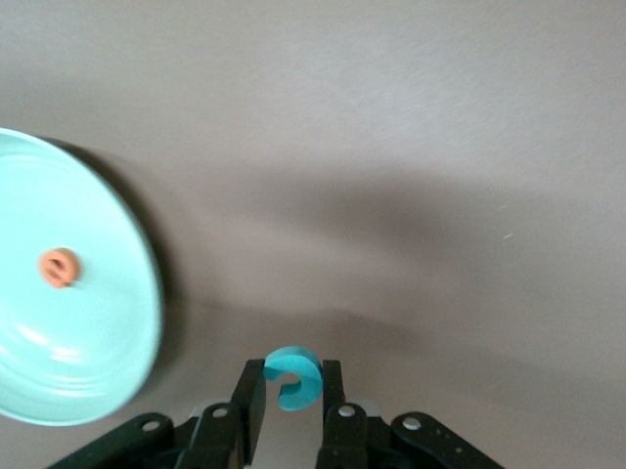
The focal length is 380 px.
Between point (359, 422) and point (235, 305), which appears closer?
point (359, 422)

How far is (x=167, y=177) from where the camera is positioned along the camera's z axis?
0.754ft

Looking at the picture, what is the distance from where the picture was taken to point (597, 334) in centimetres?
20.5

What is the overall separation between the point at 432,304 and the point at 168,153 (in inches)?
7.07

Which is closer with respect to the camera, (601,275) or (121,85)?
(601,275)

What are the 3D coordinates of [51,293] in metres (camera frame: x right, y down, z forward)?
(-0.183, 0.038, 0.259)

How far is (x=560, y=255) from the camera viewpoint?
0.200 meters

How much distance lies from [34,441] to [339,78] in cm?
35.8

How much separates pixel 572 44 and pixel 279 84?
144 mm

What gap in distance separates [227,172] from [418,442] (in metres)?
0.173

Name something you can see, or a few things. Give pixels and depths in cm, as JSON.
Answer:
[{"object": "brown table covering", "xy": [411, 147], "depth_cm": 20.1}]

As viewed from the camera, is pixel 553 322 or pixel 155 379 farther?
pixel 155 379

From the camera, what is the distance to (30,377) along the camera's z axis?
27.2cm

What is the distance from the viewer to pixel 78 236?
0.802 ft

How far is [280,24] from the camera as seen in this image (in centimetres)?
19.8

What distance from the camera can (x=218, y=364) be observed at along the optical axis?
25.4 cm

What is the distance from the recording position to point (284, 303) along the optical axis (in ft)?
0.772

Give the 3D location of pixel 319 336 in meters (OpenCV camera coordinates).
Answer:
(0.002, 0.061, 0.236)
